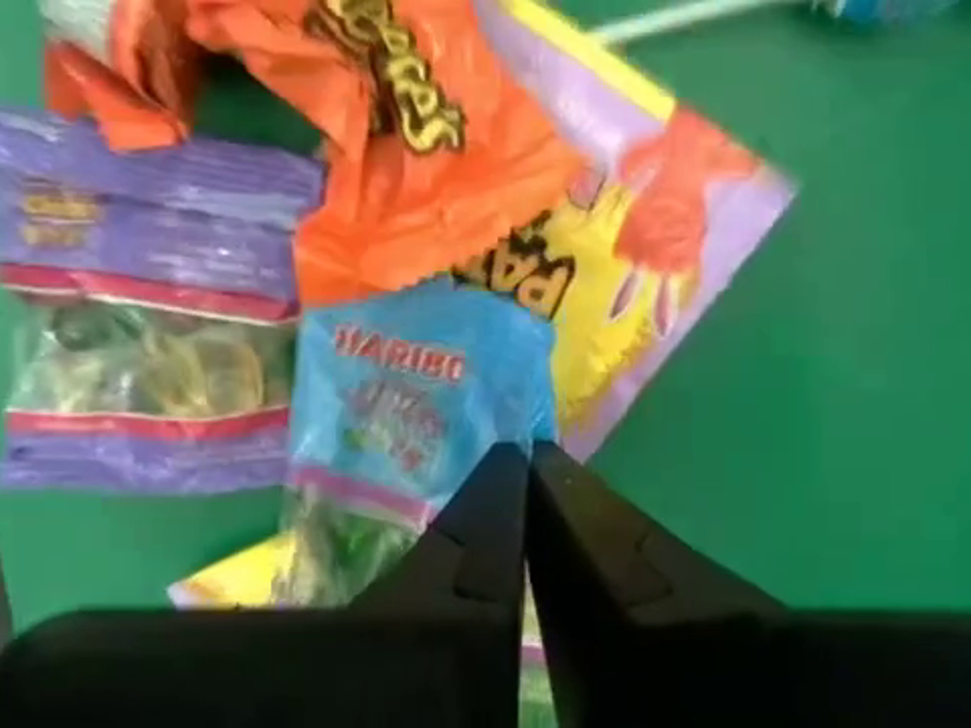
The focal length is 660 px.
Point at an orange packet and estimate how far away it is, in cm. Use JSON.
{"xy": [122, 69], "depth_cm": 10.9}
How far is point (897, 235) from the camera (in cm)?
12.5
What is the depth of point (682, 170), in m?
0.120
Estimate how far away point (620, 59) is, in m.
0.122
